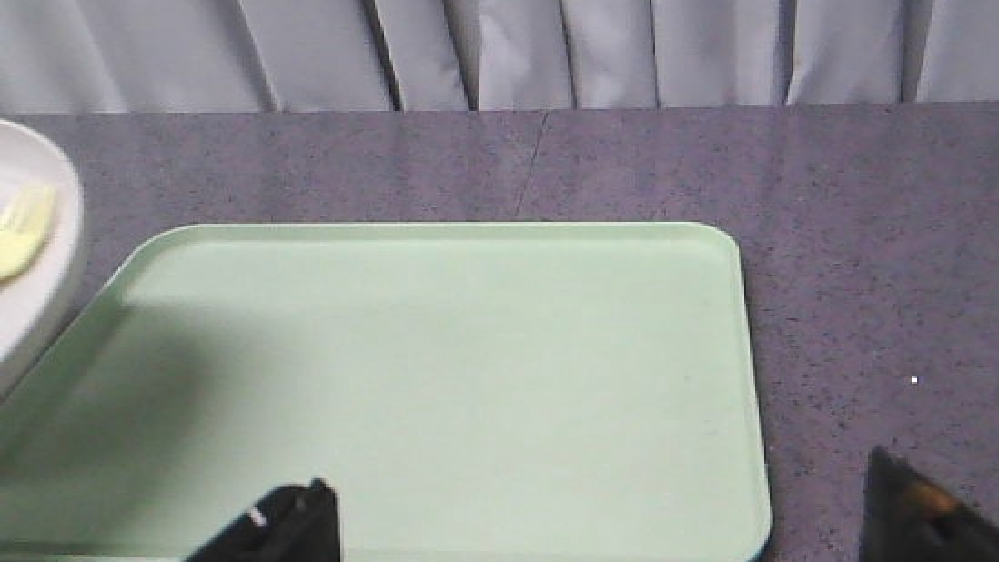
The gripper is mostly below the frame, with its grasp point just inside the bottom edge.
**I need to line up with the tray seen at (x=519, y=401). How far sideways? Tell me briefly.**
It's 3.3 cm left.

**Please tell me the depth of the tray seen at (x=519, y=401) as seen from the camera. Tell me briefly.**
Depth: 44.3 cm.

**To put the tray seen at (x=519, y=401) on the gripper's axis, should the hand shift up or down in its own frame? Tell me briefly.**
Move down.

